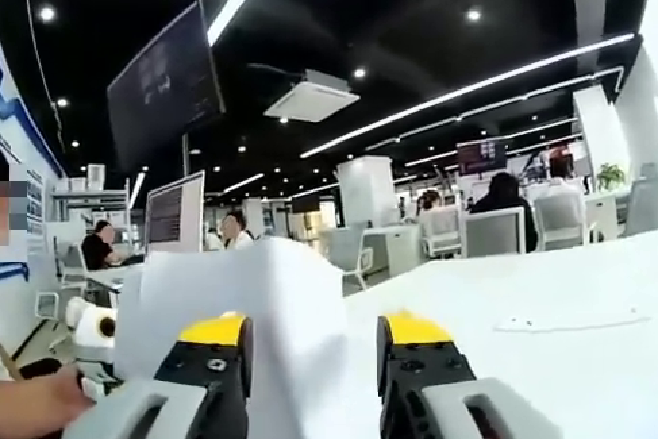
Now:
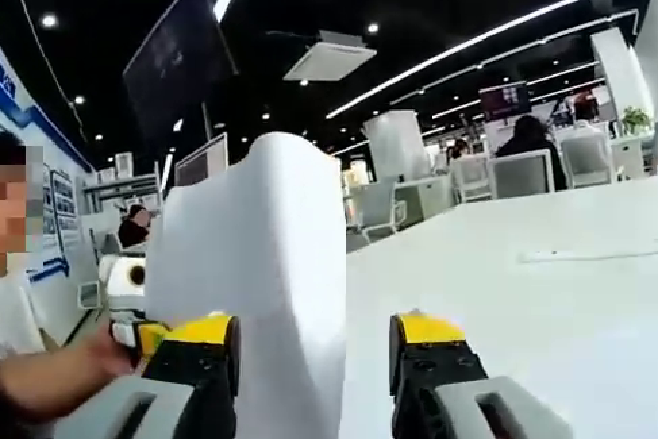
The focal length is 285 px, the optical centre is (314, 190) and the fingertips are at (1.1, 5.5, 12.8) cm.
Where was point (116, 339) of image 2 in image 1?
[89, 393]
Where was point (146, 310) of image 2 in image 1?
[115, 362]
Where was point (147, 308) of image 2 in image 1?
[116, 360]
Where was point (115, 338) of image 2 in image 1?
[87, 390]
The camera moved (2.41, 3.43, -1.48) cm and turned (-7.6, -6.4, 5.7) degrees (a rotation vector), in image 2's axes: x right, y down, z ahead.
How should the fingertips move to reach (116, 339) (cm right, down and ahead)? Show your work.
Match in image 1: (89, 393)
Lens distortion: too large to triangulate
Depth: about 21.4 cm
Right of the camera: about -20.7 cm
Down from the camera: about 15.7 cm
Offset = (right, down, depth) - fingertips = (-20.7, 15.7, 21.4) - (1.1, 5.5, 12.8) = (-21.8, 10.2, 8.6) cm
Between the fingers? no
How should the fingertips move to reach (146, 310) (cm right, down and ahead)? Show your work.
Match in image 1: (115, 362)
Lens distortion: too large to triangulate
Depth: about 25.1 cm
Right of the camera: about -18.2 cm
Down from the camera: about 13.0 cm
Offset = (right, down, depth) - fingertips = (-18.2, 13.0, 25.1) - (1.1, 5.5, 12.8) = (-19.3, 7.5, 12.3) cm
Between the fingers? no
